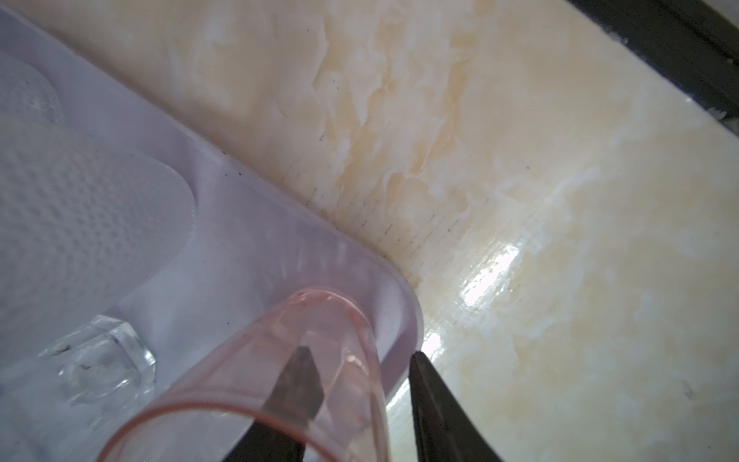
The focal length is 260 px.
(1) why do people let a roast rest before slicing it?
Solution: resting helps the meat hold on to its juices when it's cut.
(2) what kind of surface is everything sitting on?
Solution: a shiny, cream and tan marble-look surface
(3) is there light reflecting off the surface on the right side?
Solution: yes, there's a bright glare
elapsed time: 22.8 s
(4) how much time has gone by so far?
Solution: 22.8 seconds have gone by.
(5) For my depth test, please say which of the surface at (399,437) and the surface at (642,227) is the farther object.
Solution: The surface at (399,437).
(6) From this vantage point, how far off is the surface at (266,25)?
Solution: 118 millimetres.
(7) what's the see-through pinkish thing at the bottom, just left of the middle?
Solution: it looks like a translucent pink plastic cup.
